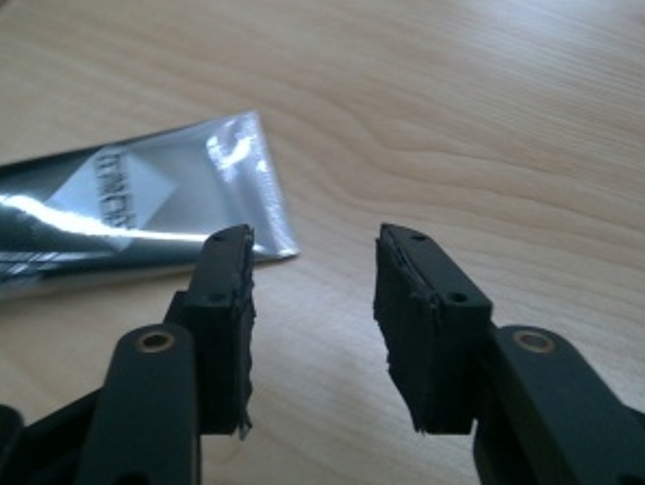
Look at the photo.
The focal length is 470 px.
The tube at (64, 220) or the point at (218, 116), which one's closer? the tube at (64, 220)
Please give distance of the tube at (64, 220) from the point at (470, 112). 6.1 in
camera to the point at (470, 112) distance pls 7.6 in
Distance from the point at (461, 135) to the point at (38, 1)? 8.2 in
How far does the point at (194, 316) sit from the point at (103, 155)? 4.1 in
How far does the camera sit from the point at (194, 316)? 2.9 in
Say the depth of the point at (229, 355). 3.0 in
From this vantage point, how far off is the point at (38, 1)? 8.4 in
